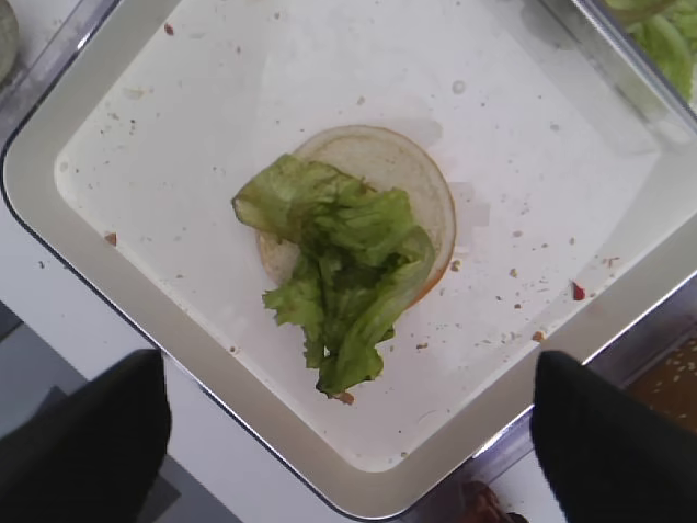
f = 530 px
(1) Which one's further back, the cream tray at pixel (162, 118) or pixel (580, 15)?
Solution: the cream tray at pixel (162, 118)
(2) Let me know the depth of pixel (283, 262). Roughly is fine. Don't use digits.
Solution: twenty-five centimetres
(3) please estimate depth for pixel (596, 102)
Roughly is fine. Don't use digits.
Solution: twenty-four centimetres
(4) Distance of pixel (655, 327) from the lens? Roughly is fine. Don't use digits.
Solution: twenty-four centimetres
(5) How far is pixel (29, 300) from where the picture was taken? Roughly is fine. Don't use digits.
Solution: twenty-eight centimetres
